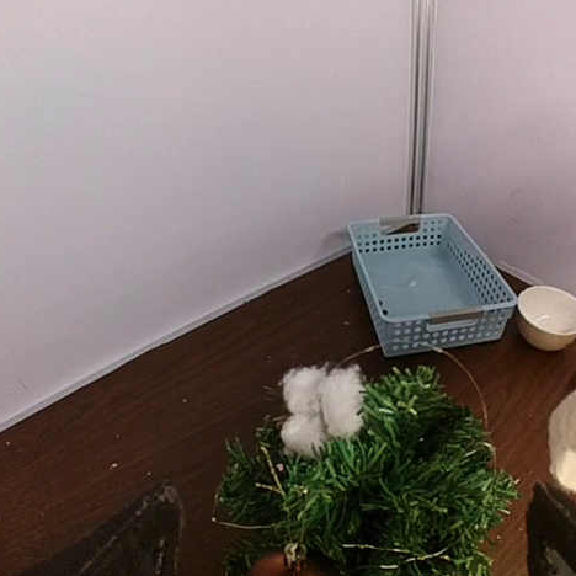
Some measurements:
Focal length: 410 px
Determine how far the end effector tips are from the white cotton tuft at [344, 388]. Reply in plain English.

The fingertips are 145 millimetres from the white cotton tuft at [344, 388].

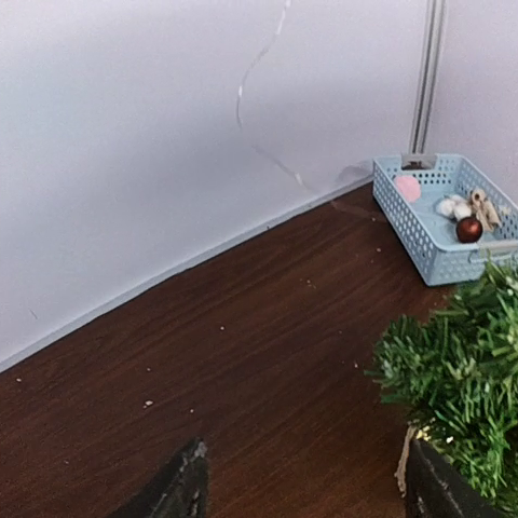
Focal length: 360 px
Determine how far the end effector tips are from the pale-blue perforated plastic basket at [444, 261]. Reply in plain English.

The fingertips are 439 millimetres from the pale-blue perforated plastic basket.

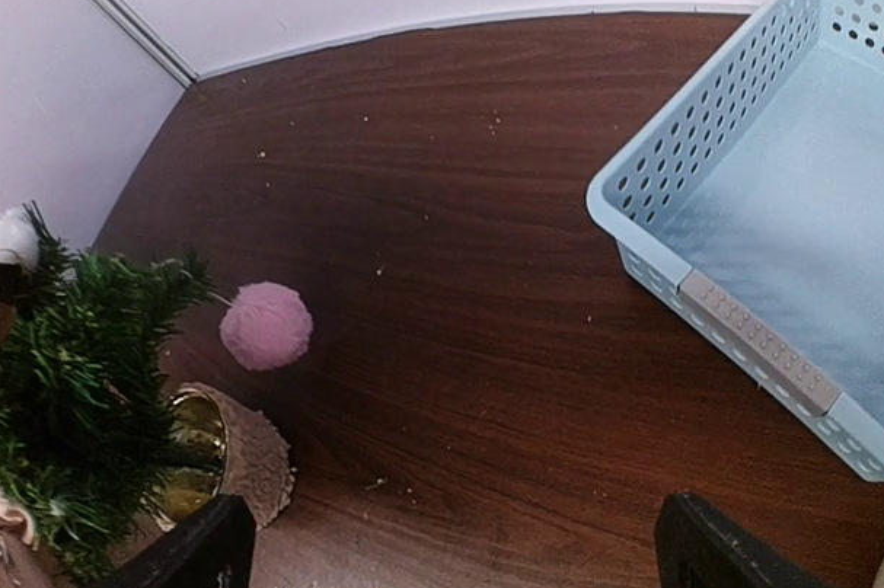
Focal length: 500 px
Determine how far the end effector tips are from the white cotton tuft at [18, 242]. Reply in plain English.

The fingertips are 219 millimetres from the white cotton tuft at [18, 242].

